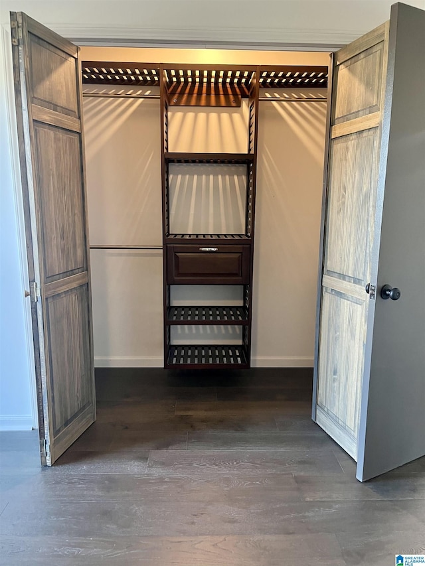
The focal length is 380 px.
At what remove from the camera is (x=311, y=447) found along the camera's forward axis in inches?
87.0

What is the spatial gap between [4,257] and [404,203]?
2.16 metres

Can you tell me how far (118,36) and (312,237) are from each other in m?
2.02

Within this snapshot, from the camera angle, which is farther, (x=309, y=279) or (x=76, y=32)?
(x=309, y=279)

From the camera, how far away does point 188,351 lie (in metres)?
3.12

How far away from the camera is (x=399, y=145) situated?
5.60 feet

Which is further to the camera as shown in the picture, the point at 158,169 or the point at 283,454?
the point at 158,169

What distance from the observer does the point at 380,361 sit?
73.0 inches

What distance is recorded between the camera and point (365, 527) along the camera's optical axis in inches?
65.3

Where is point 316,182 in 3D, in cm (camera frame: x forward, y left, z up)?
(313, -86, 83)

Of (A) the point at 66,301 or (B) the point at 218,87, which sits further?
(B) the point at 218,87

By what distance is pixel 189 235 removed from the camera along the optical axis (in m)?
2.94

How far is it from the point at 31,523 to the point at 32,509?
78mm

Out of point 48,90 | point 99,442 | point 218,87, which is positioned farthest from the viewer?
point 218,87

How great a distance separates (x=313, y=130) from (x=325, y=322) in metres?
1.62

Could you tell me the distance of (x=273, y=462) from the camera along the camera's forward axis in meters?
2.08

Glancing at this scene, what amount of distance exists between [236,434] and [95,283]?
67.2 inches

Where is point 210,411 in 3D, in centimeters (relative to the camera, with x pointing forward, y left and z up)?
(261, 1, -89)

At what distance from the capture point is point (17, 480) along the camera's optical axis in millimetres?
1935

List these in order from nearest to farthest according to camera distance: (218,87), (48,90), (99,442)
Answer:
(48,90) → (99,442) → (218,87)

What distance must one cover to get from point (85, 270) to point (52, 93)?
0.96m

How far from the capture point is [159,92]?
284 centimetres

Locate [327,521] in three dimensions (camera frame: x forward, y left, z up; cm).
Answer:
(169, -51, -106)
